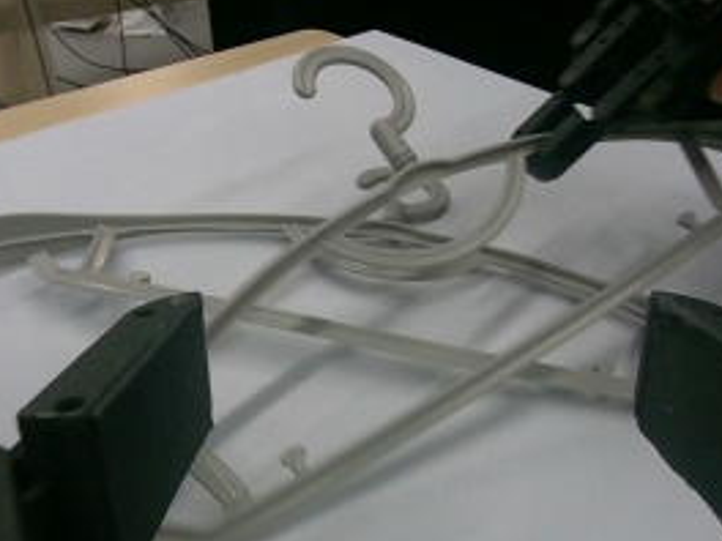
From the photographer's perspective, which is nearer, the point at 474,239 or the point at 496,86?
the point at 474,239

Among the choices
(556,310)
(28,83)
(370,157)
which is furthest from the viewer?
(28,83)

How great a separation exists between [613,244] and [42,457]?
375 millimetres

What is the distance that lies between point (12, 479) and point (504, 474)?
216mm

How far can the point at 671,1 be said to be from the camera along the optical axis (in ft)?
0.89

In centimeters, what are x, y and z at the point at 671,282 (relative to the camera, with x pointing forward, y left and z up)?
(35.2, -18.8, -0.8)

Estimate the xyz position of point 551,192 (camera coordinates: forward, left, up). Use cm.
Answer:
(42.6, -13.7, 5.6)

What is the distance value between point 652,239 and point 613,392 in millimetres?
153

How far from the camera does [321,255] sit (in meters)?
0.34

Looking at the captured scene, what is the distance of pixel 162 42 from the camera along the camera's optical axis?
2082 millimetres

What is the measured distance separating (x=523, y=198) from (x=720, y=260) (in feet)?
0.43

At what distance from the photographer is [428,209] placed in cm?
38.1

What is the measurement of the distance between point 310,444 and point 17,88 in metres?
1.86

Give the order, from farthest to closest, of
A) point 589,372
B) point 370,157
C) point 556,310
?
point 370,157, point 556,310, point 589,372

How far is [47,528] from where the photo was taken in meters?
0.07

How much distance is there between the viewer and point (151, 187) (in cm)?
39.1

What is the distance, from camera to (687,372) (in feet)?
0.28

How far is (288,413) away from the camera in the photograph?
0.26 metres

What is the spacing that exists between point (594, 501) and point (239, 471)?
145 mm

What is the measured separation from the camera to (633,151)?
49.0 centimetres

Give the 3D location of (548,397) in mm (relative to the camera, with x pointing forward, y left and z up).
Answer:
(278, -89, -61)

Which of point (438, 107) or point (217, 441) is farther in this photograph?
point (438, 107)

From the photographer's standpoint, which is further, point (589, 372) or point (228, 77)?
point (228, 77)
